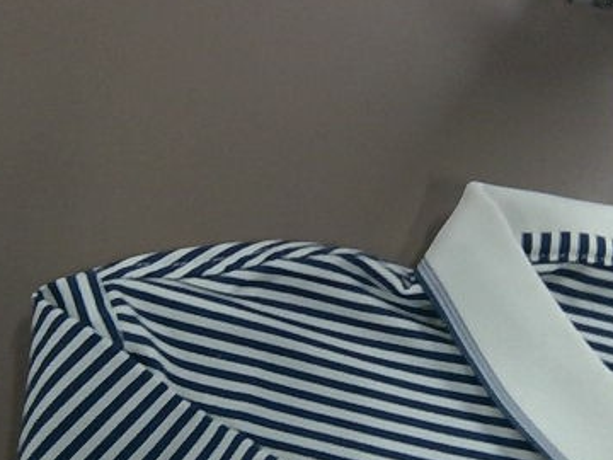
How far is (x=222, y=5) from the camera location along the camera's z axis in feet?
1.12

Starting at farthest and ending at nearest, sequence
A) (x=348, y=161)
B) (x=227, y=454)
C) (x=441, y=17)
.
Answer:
1. (x=441, y=17)
2. (x=348, y=161)
3. (x=227, y=454)

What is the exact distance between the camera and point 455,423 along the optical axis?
0.26 metres

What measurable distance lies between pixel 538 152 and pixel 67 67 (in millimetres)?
191

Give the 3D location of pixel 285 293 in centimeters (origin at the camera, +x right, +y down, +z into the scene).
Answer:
(-0.7, 2.2, 27.5)

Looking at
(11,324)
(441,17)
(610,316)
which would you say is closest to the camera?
(11,324)

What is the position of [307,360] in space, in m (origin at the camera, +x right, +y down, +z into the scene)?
(0.000, 0.044, 0.264)

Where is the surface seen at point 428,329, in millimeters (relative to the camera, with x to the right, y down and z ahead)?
(42, 35, 274)

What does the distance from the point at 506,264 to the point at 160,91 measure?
0.15 metres

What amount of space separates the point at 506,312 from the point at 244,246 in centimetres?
9.5

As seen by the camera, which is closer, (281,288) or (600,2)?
(281,288)

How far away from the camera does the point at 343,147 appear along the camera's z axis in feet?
1.02

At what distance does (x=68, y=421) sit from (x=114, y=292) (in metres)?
0.04

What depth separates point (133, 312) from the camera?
10.27 inches

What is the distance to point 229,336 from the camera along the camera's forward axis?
0.26m

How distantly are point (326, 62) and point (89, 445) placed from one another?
18.1 cm

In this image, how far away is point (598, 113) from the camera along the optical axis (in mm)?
334

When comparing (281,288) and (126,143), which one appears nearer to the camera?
(281,288)

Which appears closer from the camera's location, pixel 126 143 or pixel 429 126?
pixel 126 143

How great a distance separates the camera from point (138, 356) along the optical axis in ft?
0.83

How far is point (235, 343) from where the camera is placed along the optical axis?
0.864 ft

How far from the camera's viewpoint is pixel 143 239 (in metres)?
0.28

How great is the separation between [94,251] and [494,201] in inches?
5.69
